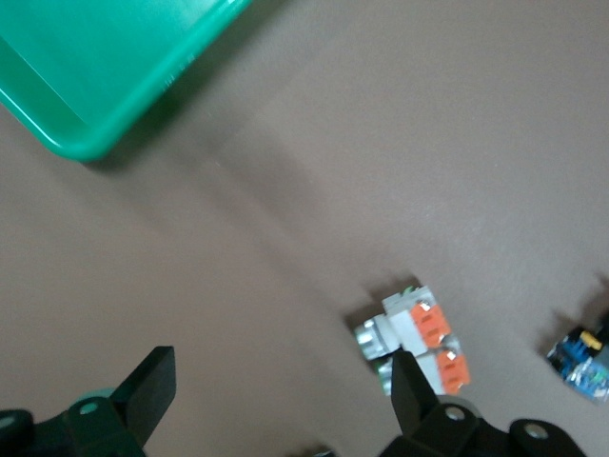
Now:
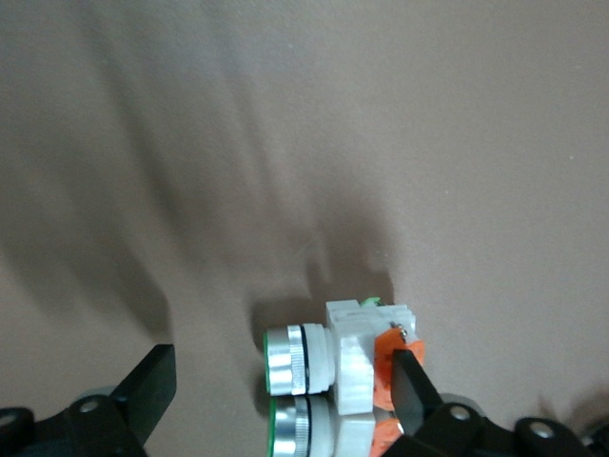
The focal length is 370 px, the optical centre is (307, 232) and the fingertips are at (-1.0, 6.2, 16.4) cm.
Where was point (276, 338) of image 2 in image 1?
[360, 330]
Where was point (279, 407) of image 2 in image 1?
[381, 365]
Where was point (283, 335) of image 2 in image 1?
[362, 327]
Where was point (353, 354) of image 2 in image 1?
[402, 323]
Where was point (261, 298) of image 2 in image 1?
[346, 311]
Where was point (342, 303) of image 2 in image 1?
[391, 297]
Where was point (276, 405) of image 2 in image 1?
[375, 364]
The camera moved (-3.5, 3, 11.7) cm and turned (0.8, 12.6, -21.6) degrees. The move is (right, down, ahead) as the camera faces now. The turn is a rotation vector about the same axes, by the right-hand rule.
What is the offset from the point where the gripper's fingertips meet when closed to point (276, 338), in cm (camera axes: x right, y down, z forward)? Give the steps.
Match in image 1: (360, 330)
Lens distortion: small
Without the rotation = (360, 330) rotated by (-0.8, -12.6, 21.6) degrees = (239, 333)
Parallax in x = 239 − 276 = -37 px
Pixels from centre = 239 − 307 = -68 px
Depth = (focal length × move right − pixels from centre × move ahead) ÷ parallax = (370 × (-3.5) − (-68) × 11.7) ÷ (-37) = (-1295 − (-795.6)) ÷ (-37) = -499.4 ÷ (-37) = 13.5 cm
Right of the camera = (x − centre x) × depth ÷ focal length = (276 − 307) × 13.5 ÷ 370 = -1.1 cm
Down from the camera = (y − centre y) × depth ÷ focal length = (338 − 232) × 13.5 ÷ 370 = 3.9 cm
Offset = (right, down, depth) − fingertips = (-1.1, 3.9, 13.5) − (-1.0, 6.2, 16.4) = (-0.1, -2.3, -2.9) cm
Between the fingers? no
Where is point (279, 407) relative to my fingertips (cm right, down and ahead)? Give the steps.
Match in image 1: (381, 365)
Lens distortion: small
Without the rotation = (381, 365) rotated by (-0.8, -12.6, 21.6) degrees = (246, 373)
Parallax in y = 373 − 407 = -34 px
Pixels from centre = 373 − 232 = 141 px
Depth = (focal length × move down − pixels from centre × move ahead) ÷ parallax = (370 × 3 − 141 × 11.7) ÷ (-34) = (1110 − 1649.7) ÷ (-34) = -539.7 ÷ (-34) = 15.9 cm
Right of the camera = (x − centre x) × depth ÷ focal length = (279 − 307) × 15.9 ÷ 370 = -1.2 cm
Down from the camera = (y − centre y) × depth ÷ focal length = (407 − 232) × 15.9 ÷ 370 = 7.5 cm
Offset = (right, down, depth) − fingertips = (-1.2, 7.5, 15.9) − (-1.0, 6.2, 16.4) = (-0.2, 1.3, -0.5) cm
Between the fingers? maybe
